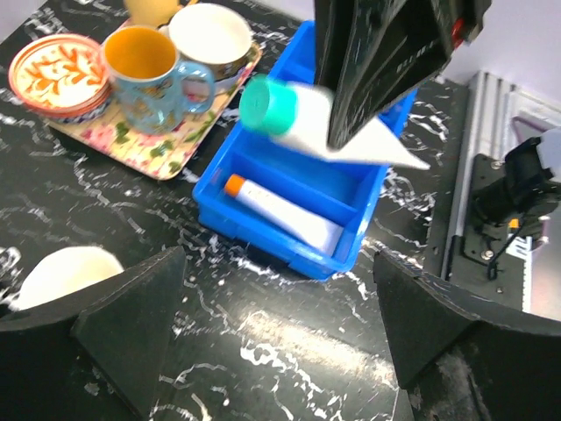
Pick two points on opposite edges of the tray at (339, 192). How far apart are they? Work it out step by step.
Actual size ~ 20.1 cm
Edge pixels: (203, 173), (367, 227)
Size in the image = sqrt((367 - 203)**2 + (227 - 173)**2) = 173 px
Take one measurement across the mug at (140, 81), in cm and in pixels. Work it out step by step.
Actual size ~ 9.6 cm
Edge pixels: (115, 93), (188, 61)
Size in the image = sqrt((188 - 115)**2 + (93 - 61)**2) = 80 px
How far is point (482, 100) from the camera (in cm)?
65.3
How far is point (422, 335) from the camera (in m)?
0.098
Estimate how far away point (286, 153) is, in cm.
51.8
